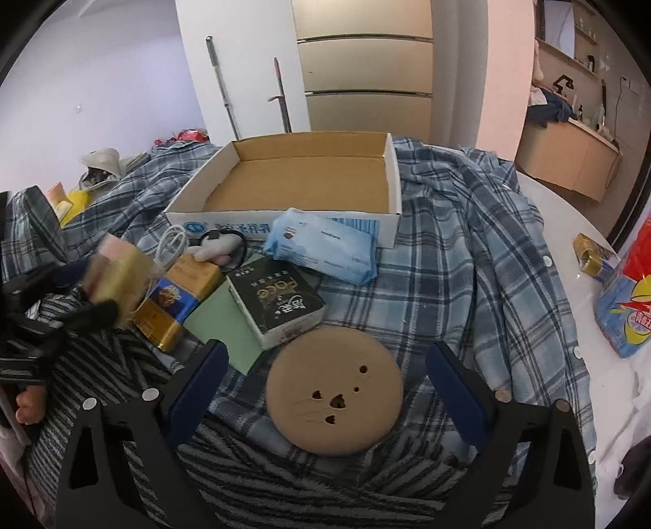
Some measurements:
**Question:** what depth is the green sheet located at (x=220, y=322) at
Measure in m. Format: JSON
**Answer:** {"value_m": 0.170}

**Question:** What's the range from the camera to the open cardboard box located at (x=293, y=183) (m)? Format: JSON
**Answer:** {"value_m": 0.295}

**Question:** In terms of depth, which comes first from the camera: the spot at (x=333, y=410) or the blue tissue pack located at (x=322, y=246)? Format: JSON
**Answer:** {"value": "spot at (x=333, y=410)"}

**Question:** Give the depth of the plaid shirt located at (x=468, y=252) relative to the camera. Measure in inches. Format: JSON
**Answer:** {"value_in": 7.4}

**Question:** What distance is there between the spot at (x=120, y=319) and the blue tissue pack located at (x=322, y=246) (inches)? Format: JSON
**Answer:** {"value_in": 6.0}

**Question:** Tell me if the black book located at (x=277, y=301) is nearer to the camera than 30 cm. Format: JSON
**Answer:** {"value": true}

